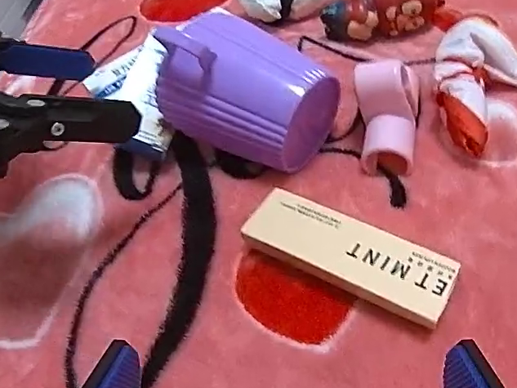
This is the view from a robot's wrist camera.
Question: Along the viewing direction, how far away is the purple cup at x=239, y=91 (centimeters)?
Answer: 22.2 centimeters

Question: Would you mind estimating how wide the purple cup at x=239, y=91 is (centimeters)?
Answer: 6.1 centimeters

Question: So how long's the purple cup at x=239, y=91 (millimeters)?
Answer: 87 millimeters

